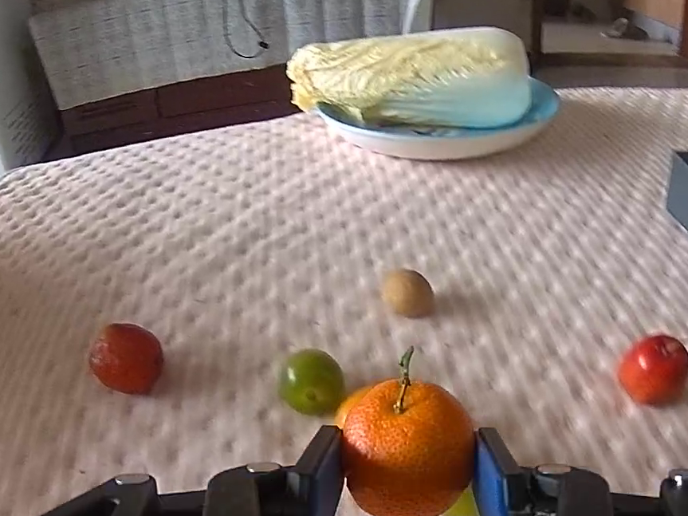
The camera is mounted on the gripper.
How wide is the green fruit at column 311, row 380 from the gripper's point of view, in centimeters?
2.7 centimeters
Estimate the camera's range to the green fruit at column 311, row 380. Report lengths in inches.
9.3 inches
